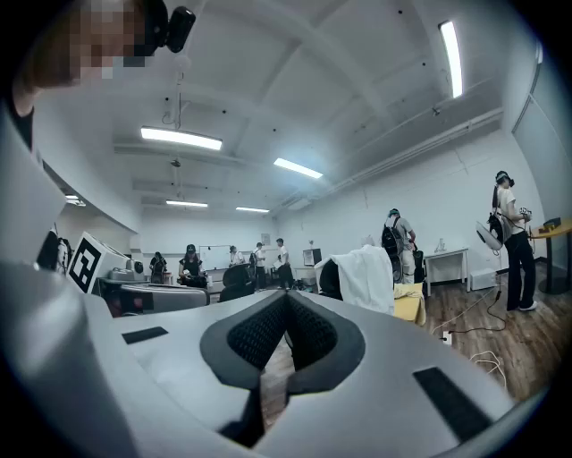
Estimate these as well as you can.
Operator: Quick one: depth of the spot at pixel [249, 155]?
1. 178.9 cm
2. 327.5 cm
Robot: 2. 327.5 cm
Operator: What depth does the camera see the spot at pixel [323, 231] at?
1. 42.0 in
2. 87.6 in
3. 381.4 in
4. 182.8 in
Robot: 4. 182.8 in
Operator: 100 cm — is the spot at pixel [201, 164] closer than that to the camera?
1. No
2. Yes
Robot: 1. No
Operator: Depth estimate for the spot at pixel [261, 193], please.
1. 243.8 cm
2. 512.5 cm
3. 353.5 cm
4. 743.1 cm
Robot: 2. 512.5 cm
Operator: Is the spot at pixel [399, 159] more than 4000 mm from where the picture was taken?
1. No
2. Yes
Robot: 1. No
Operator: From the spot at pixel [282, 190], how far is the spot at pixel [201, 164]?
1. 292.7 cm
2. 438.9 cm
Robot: 1. 292.7 cm
